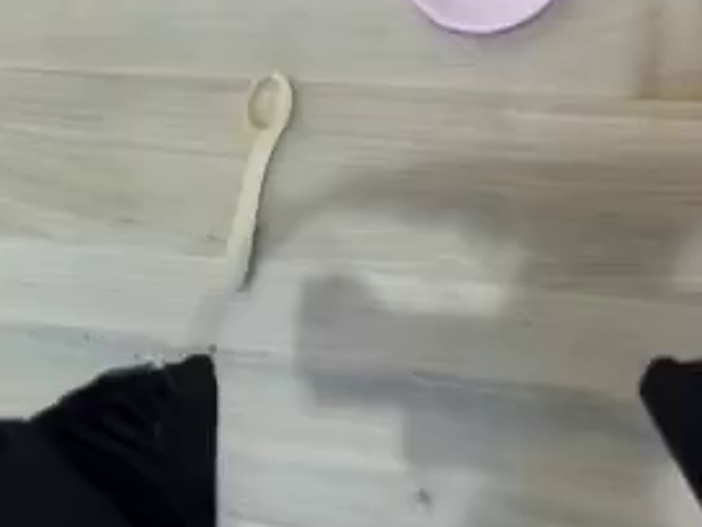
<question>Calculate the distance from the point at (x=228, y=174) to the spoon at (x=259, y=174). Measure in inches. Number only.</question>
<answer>0.7</answer>
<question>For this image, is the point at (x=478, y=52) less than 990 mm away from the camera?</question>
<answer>Yep.</answer>
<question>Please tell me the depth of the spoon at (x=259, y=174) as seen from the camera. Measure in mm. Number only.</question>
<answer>473</answer>
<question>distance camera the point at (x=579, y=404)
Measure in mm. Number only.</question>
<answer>457</answer>
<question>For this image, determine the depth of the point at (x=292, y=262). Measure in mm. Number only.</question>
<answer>473</answer>
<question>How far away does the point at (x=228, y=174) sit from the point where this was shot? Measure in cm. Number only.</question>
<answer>47.7</answer>
